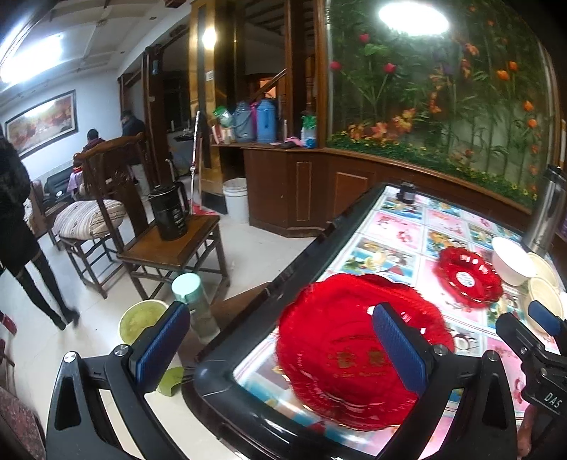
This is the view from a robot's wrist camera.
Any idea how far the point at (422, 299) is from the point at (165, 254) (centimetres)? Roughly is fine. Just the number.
87
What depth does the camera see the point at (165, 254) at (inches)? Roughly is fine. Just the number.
32
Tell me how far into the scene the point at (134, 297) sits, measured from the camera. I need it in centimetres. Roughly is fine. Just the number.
117
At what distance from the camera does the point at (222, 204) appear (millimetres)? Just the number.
2059
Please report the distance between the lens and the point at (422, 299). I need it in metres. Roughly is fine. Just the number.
0.23
